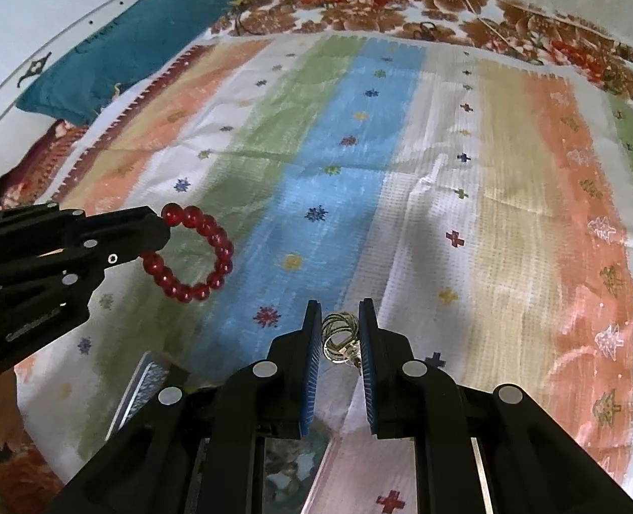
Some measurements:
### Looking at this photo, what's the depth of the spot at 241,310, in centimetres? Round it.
27cm

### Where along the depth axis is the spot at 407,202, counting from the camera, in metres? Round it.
0.30m

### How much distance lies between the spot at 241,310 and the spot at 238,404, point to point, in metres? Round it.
0.21m

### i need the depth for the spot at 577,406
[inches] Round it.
7in

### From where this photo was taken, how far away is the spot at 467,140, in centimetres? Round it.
33cm

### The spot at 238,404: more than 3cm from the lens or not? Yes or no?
yes

